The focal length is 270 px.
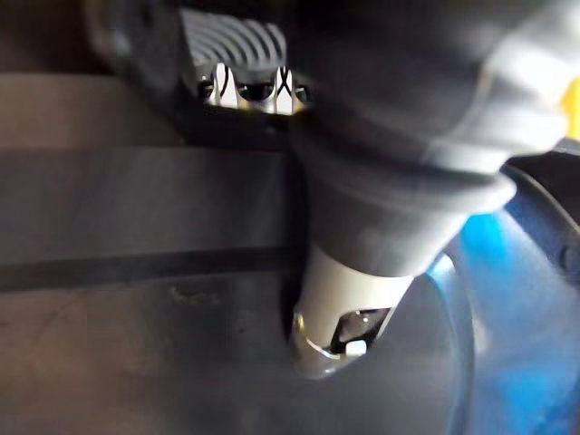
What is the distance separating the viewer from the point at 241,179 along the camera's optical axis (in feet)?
0.35

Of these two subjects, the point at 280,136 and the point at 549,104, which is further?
the point at 280,136

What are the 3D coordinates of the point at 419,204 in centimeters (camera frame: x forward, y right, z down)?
(6.1, 2.7, -0.5)

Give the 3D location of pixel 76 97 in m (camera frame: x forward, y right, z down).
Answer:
(0.096, -0.078, -0.045)

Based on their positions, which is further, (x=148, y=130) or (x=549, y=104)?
(x=148, y=130)

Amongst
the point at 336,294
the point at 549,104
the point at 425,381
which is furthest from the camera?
the point at 425,381

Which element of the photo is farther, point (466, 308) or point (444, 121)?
point (466, 308)

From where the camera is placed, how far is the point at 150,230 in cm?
10.4

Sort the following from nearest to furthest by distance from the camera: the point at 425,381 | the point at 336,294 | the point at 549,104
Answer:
the point at 549,104 < the point at 336,294 < the point at 425,381

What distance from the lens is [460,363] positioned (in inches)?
5.94

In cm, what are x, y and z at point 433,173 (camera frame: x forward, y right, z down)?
(6.1, 3.0, -1.2)

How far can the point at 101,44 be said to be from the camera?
0.07 metres

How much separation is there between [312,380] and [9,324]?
116 millimetres

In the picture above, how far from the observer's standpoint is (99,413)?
0.11 meters

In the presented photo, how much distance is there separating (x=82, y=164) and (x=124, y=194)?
18mm

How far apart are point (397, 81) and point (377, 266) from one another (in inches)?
1.75

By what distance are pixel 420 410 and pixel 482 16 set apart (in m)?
0.18

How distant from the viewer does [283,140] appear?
0.10 m

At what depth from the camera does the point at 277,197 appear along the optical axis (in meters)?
0.11

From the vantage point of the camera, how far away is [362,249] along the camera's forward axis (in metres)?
0.07

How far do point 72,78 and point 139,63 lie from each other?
0.142 feet

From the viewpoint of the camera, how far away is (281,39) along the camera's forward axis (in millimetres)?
87

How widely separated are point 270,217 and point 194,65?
5.8 centimetres
